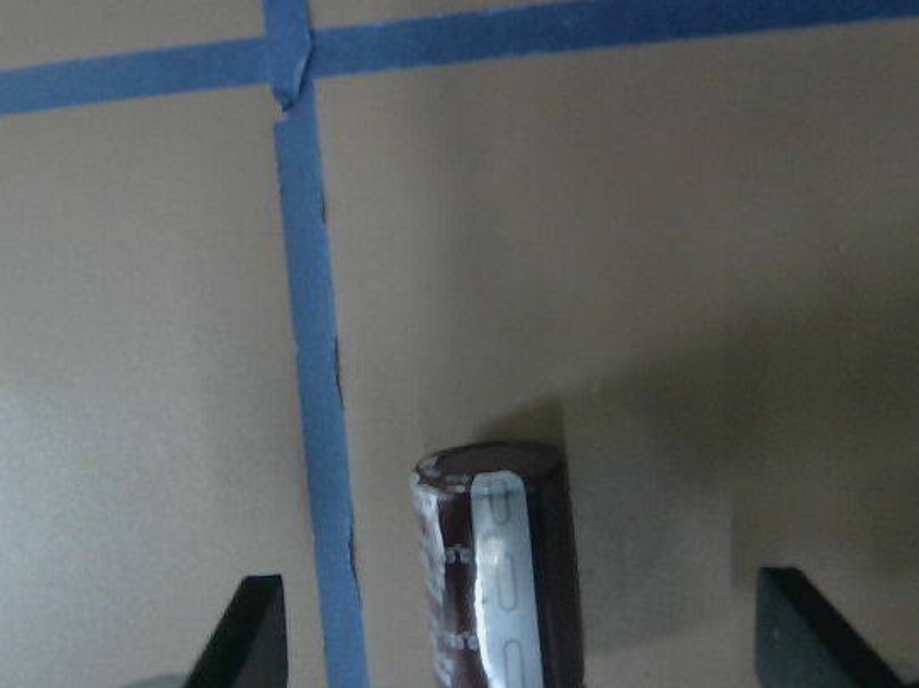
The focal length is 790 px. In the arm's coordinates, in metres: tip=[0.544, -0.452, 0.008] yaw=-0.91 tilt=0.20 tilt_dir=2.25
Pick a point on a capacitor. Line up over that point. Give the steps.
Capacitor: at (491, 501)
Going straight down, the gripper lands at: (514, 592)
Offset right in the image ≈ -0.002 m
Offset up in the image ≈ 0.025 m
Image right, in the arm's axes = (cos(yaw), sin(yaw)) = (cos(-0.91), sin(-0.91)) = (0.614, -0.790)
Image up, in the arm's axes = (-sin(yaw), cos(yaw)) = (0.790, 0.614)
Move = offset right × image right + offset up × image up = -0.002 × (0.614, -0.790) + 0.025 × (0.790, 0.614) = (0.019, 0.017) m
Goal = tip + move = (0.544, -0.452) + (0.019, 0.017) = (0.563, -0.435) m
Distance to move = √(0.019² + 0.017²) = 0.025 m
Lined up to begin with (within 0.02 m)? 0.025 ≥ 0.02, so no
